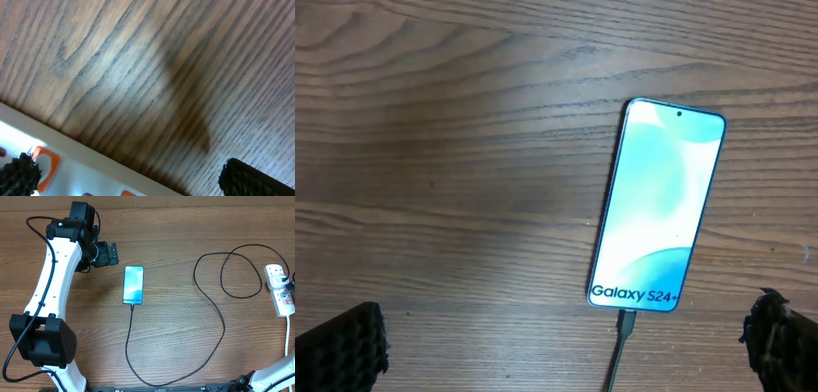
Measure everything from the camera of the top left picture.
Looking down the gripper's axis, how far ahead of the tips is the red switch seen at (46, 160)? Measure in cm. 0.8
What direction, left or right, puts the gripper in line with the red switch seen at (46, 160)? left
